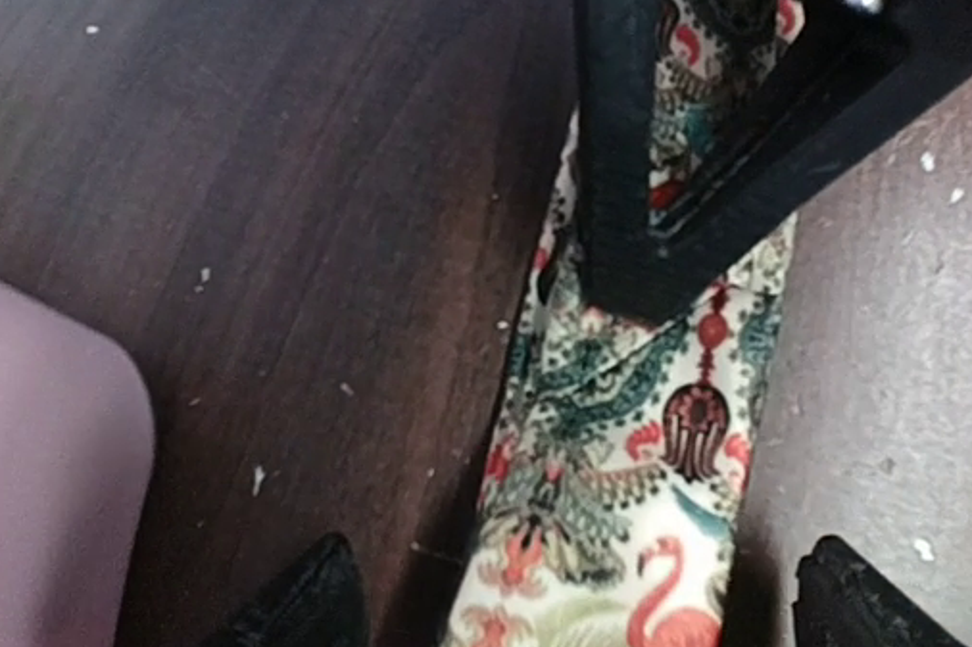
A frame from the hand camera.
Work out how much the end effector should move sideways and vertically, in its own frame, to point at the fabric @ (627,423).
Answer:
Shift 0.7 centimetres right and 2.1 centimetres up.
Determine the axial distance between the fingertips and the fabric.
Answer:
1.4 centimetres ahead.
